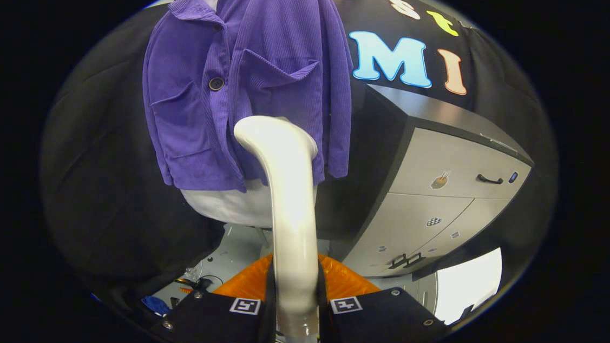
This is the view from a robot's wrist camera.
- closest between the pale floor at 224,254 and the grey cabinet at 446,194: The grey cabinet
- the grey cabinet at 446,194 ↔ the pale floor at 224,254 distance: 120 cm
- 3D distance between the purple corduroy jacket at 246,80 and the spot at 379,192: 29 cm
